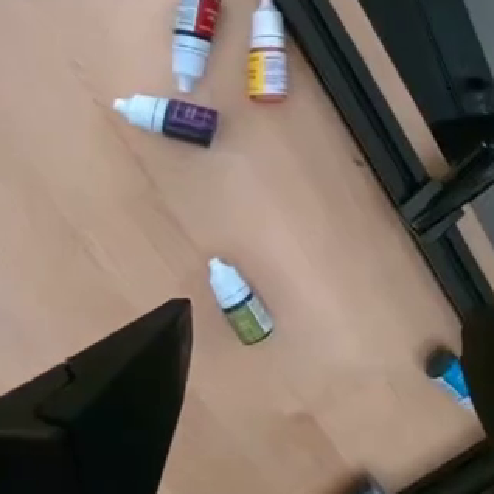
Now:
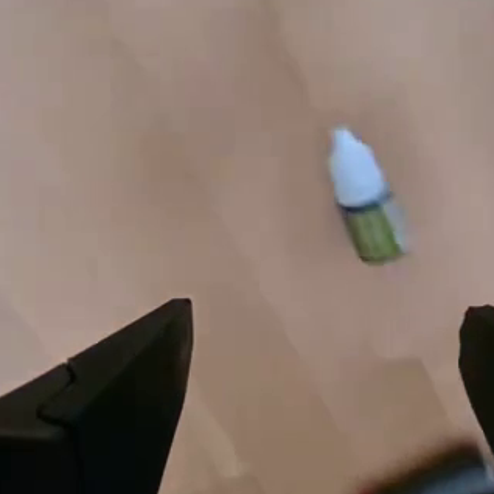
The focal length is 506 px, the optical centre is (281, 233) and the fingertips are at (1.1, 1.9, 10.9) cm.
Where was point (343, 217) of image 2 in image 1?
[226, 316]
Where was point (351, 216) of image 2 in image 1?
[230, 315]
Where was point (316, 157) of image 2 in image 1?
[202, 281]
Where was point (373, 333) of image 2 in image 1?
[268, 395]
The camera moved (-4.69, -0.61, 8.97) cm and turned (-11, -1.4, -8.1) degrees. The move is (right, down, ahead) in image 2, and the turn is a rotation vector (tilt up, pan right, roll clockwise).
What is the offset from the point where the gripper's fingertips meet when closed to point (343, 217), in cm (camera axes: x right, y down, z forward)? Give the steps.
Same point in image 1: (226, 316)
Lens distortion: small
Corrected for the turn = (226, 316) rotated by (11, 1.4, 8.1) degrees = (235, 211)
Parallax in x = 235 - 343 = -108 px
Pixels from centre = 235 - 281 = -46 px
Depth = (focal length × move right - pixels from centre × move ahead) / parallax = (506 × (-4.69) - (-46) × 8.97) / (-108) = (-2373.14 - (-412.62)) / (-108) = -1960.52 / (-108) = 18.2 cm
Right of the camera = (x - centre x) × depth / focal length = (343 - 281) × 18.2 / 506 = 2.2 cm
Down from the camera = (y - centre y) × depth / focal length = (217 - 233) × 18.2 / 506 = -0.6 cm
From the fingertips = (right, down, depth) - fingertips = (2.2, -0.6, 18.2) - (1.1, 1.9, 10.9) = (1.1, -2.5, 7.3) cm
Would closing now pinch that exact spot? no
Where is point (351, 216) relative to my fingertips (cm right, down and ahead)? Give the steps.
Same point in image 1: (230, 315)
Lens distortion: small
Corrected for the turn = (230, 315) rotated by (11, 1.4, 8.1) degrees = (239, 210)
Parallax in x = 239 - 351 = -112 px
Pixels from centre = 239 - 281 = -42 px
Depth = (focal length × move right - pixels from centre × move ahead) / parallax = (506 × (-4.69) - (-42) × 8.97) / (-112) = (-2373.14 - (-376.74)) / (-112) = -1996.4 / (-112) = 17.8 cm
Right of the camera = (x - centre x) × depth / focal length = (351 - 281) × 17.8 / 506 = 2.5 cm
Down from the camera = (y - centre y) × depth / focal length = (216 - 233) × 17.8 / 506 = -0.6 cm
From the fingertips = (right, down, depth) - fingertips = (2.5, -0.6, 17.8) - (1.1, 1.9, 10.9) = (1.4, -2.5, 6.9) cm
Would closing now pinch that exact spot? no
